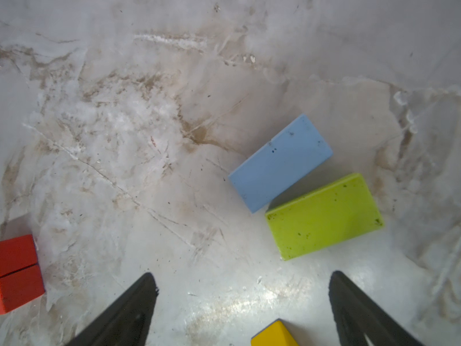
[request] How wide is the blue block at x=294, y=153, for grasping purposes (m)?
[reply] 0.028
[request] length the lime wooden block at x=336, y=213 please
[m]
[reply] 0.059
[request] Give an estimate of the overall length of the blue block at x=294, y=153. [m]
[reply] 0.059
